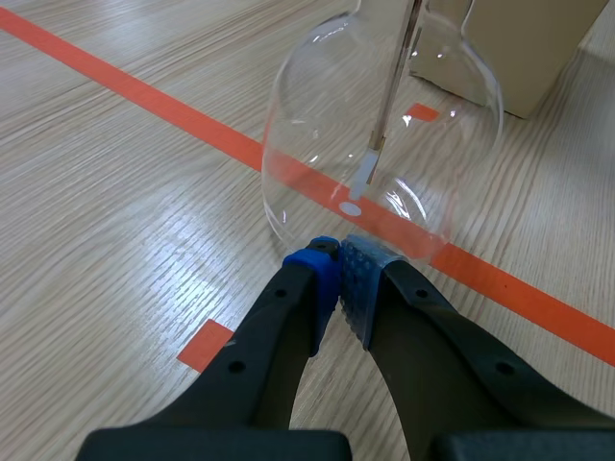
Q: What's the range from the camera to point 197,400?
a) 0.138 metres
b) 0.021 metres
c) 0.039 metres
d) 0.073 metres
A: d) 0.073 metres
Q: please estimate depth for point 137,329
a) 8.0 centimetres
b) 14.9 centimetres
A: b) 14.9 centimetres
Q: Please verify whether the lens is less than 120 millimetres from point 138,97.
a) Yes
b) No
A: b) No
